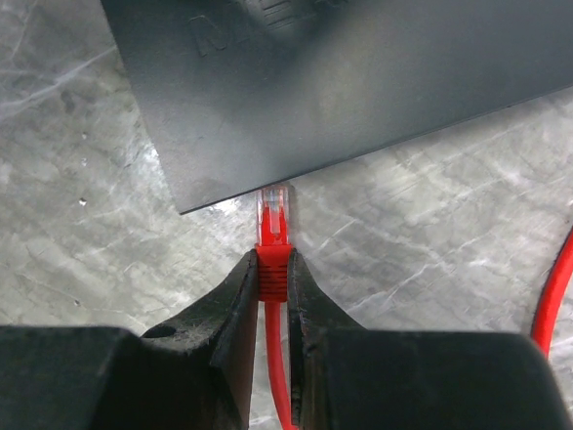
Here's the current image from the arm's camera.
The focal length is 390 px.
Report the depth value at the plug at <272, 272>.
14.3 cm
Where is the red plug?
Between the gripper fingers
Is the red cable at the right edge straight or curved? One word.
Curved
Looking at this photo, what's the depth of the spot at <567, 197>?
14.2 cm
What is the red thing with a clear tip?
It is a cable plug with a clear plastic end and a red boot.
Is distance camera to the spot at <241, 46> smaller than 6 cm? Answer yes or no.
no
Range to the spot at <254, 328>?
11.9 cm
